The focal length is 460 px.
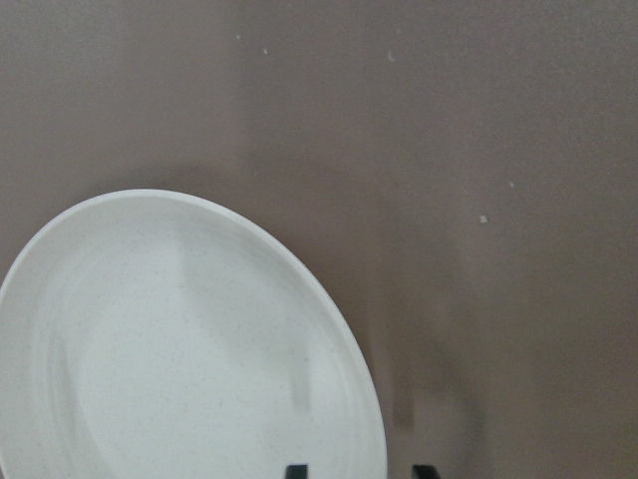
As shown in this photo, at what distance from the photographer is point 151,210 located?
0.19 metres

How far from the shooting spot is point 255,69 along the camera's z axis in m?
0.19

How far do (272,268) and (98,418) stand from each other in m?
0.13

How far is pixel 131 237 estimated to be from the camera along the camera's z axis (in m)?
0.21

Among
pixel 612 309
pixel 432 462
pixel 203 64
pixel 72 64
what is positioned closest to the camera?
pixel 612 309

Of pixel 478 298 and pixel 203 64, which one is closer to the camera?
pixel 478 298

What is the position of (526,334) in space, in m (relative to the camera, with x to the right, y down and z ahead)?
(0.074, 0.035, 0.165)

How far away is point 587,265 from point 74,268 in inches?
8.53

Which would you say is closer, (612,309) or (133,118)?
(612,309)

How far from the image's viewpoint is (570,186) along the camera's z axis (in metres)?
0.16

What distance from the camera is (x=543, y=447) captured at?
0.17m

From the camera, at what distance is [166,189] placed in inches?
8.37

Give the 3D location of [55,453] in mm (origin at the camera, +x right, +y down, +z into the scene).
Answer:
(-136, 110, 235)

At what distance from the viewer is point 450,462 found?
178 mm

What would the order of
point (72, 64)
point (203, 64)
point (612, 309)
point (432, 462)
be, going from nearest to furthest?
1. point (612, 309)
2. point (432, 462)
3. point (203, 64)
4. point (72, 64)

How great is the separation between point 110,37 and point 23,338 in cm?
15.2

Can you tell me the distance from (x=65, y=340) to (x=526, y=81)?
0.780ft

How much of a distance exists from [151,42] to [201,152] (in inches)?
2.21

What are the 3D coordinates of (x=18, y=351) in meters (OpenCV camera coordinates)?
(-0.150, 0.056, 0.228)

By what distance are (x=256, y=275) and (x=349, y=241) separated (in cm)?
4.2

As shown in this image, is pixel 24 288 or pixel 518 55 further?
pixel 24 288

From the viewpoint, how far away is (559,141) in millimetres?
156

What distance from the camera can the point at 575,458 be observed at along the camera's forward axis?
0.16 metres
